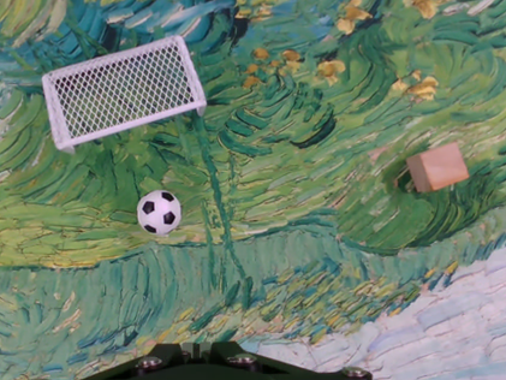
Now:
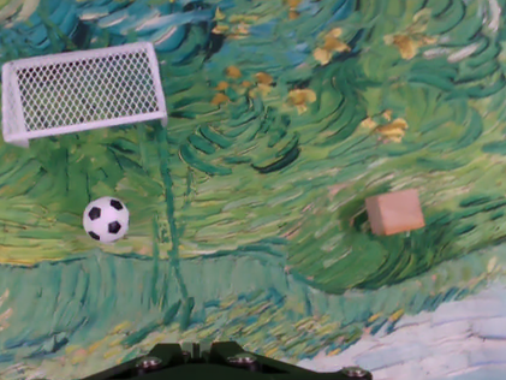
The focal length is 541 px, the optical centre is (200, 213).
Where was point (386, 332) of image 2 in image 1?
[443, 286]
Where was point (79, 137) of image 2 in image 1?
[121, 137]
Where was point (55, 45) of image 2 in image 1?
[87, 51]
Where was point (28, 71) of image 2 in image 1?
[67, 79]
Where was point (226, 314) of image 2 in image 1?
[285, 289]
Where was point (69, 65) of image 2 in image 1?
[105, 68]
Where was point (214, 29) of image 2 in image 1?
[237, 14]
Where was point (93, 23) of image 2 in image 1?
[119, 25]
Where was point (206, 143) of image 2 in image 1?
[243, 126]
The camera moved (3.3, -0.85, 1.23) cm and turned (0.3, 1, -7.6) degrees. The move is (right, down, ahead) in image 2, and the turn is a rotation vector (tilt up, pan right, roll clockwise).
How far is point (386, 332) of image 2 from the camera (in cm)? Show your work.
Match in image 1: (443, 286)
Lens distortion: small
Corrected for the turn = (443, 286) rotated by (-0.3, -1, 7.6) degrees = (420, 319)
Shift in x = 420 - 386 = 34 px
Pixels from centre = 420 - 200 = 220 px
Depth = (focal length * move right - pixels from centre * move ahead) / shift = (541 * 3.3 - 220 * 1.23) / 34 = (1785.3 - 270.6) / 34 = 1514.7 / 34 = 44.6 cm
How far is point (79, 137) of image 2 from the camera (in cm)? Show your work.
Match in image 1: (121, 137)
Lens distortion: small
Corrected for the turn = (121, 137) rotated by (-0.3, -1, 7.6) degrees = (122, 129)
Shift in x = 122 - 79 = 43 px
Pixels from centre = 122 - 200 = -78 px
Depth = (focal length * move right - pixels from centre * move ahead) / shift = (541 * 3.3 - (-78) * 1.23) / 43 = (1785.3 - (-95.94)) / 43 = 1881.24 / 43 = 43.7 cm
